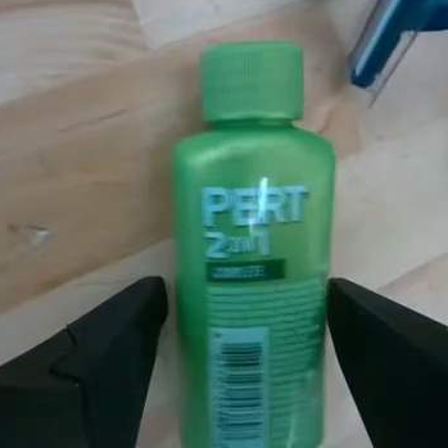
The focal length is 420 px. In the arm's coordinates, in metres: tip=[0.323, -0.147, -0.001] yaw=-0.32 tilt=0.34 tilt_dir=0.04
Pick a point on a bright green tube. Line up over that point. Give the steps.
Bright green tube: at (254, 268)
Spot straight below the gripper: (243, 293)
Offset right in the picture ≈ -0.009 m (measured parallel to the ground, though from here the point appears right of the landing spot)
Offset up in the picture ≈ 0.016 m
Picture right, in the arm's axes = (cos(yaw), sin(yaw)) = (cos(-0.32), sin(-0.32)) = (0.949, -0.315)
Picture up, in the arm's axes = (-sin(yaw), cos(yaw)) = (0.315, 0.949)
Move = offset right × picture right + offset up × picture up = -0.009 × (0.949, -0.315) + 0.016 × (0.315, 0.949) = (-0.004, 0.018) m
Goal = tip + move = (0.323, -0.147) + (-0.004, 0.018) = (0.319, -0.129) m
Distance to move = √((-0.004)² + 0.018²) = 0.018 m
Lined up before the move (within 0.02 m)? 0.018 < 0.02, so yes
